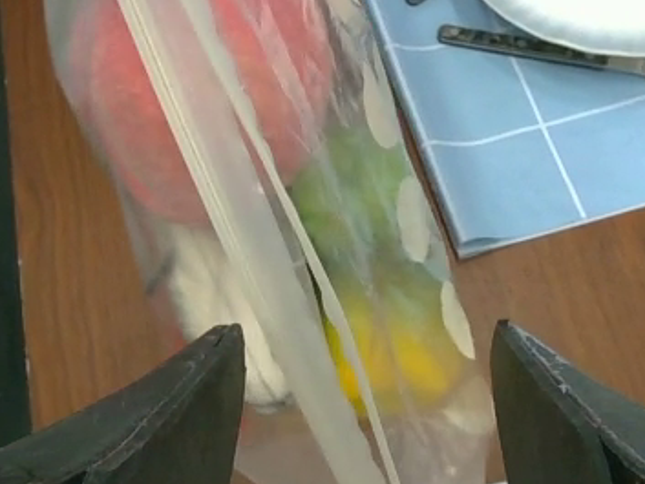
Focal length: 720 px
Query: If you measured from the camera, would point [139, 457] or point [454, 52] be closer?
Result: Point [139, 457].
Query: Give me the range from the camera to point [622, 464].
Result: 7.4 centimetres.
Query: Depth to point [570, 137], please.
Result: 45.3 centimetres.
Query: How far does the camera sit from point [24, 183]?
Result: 48.8 centimetres.
Query: Report the depth value at point [21, 22].
Result: 54.8 centimetres.
Query: What is the depth value of point [633, 139]?
Result: 44.8 centimetres.
